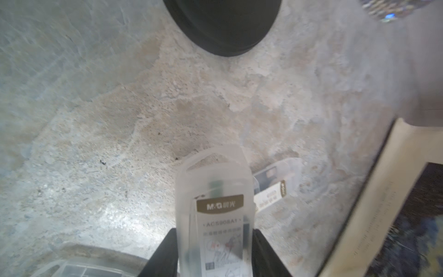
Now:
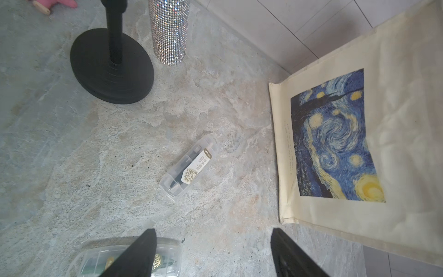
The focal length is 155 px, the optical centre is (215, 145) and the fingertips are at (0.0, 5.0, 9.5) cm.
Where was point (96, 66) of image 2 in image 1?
out of view
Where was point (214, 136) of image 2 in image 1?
[298, 164]
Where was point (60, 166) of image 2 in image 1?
[69, 111]
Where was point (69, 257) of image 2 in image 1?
[39, 256]
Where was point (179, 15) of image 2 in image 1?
out of view
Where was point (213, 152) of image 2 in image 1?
[289, 188]
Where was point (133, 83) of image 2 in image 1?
[239, 22]
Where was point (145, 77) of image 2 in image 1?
[261, 20]
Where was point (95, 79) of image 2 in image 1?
out of view
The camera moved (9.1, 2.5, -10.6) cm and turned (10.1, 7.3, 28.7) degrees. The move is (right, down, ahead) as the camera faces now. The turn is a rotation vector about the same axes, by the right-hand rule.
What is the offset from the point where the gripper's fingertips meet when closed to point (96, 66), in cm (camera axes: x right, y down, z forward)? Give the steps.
Match in image 1: out of view, so can't triangulate
Depth ≈ 22.6 cm
Right of the camera ≈ -17.3 cm
Down from the camera ≈ -10.8 cm
From the fingertips = (right, down, depth) - fingertips = (-17.3, -10.8, 22.6) - (0.0, 5.0, 9.5) = (-17.3, -15.8, 13.1) cm
Between the fingers? no
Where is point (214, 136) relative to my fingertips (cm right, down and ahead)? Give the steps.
Match in image 1: (298, 164)
Lens distortion: small
With the camera's turn undone = (298, 164) rotated by (-10.1, -7.3, -28.7) degrees = (281, 153)
Disparity in x = 281 - 214 = 67 px
Pixels from centre = 281 - 215 = 66 px
Depth = (focal length · move right - pixels from centre · move ahead) / disparity = (155 · 9.1 - 66 · (-10.6)) / 67 = (1410.5 - (-699.6)) / 67 = 2110.1 / 67 = 31.5 cm
Right of the camera ≈ 0.0 cm
Down from the camera ≈ -1.6 cm
From the fingertips = (right, down, depth) - fingertips = (0.0, -1.6, 31.5) - (0.0, 5.0, 9.5) = (0.0, -6.6, 22.0) cm
Between the fingers? no
